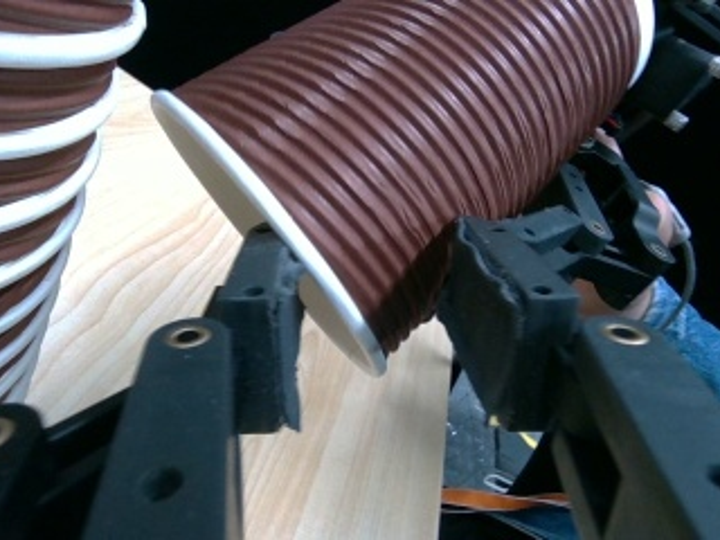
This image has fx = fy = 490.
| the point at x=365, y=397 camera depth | 13.2 in |
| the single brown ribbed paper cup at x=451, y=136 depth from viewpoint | 4.1 in |
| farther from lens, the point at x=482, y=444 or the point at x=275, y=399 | the point at x=482, y=444 |
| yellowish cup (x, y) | not in the image |
